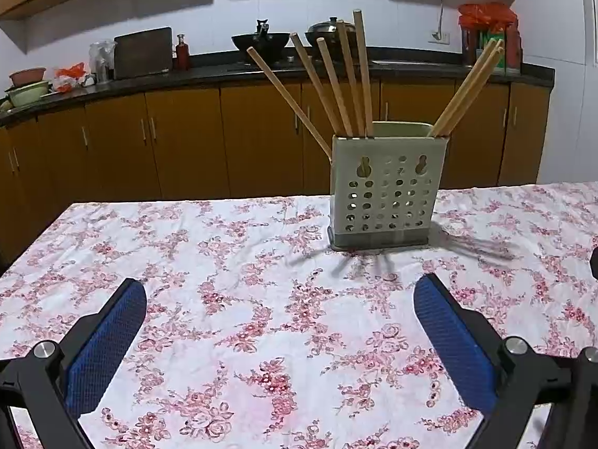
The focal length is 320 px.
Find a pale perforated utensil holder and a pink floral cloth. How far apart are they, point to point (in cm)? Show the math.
Pale perforated utensil holder: pixel (384, 180), depth ≈ 34.7 cm
Pink floral cloth: pixel (282, 379), depth ≈ 22.6 cm
Offset in the image plane ≈ 19.7 cm
Depth offset = 34.7 - 22.6 = 12.1 cm
Total distance = √(offset in the image plane² + depth offset²) = √(19.7² + 12.1²) = 23.1 cm
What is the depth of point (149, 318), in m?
0.29
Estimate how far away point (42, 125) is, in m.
1.48
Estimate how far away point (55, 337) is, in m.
0.24
